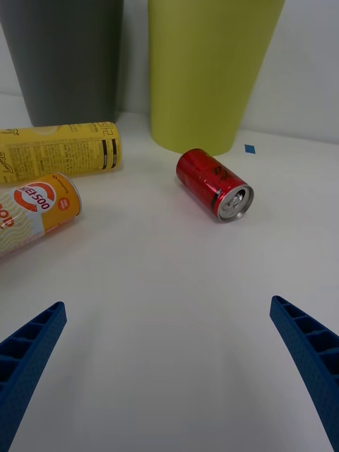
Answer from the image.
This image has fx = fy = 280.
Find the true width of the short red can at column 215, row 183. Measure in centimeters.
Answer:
5.1
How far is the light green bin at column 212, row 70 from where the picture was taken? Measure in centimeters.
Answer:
38.4
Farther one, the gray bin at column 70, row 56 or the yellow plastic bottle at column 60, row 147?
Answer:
gray bin
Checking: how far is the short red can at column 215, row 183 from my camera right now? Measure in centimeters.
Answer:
32.4
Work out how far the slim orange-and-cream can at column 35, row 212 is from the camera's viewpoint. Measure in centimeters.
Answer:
25.4
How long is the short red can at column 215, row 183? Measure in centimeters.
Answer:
11.1
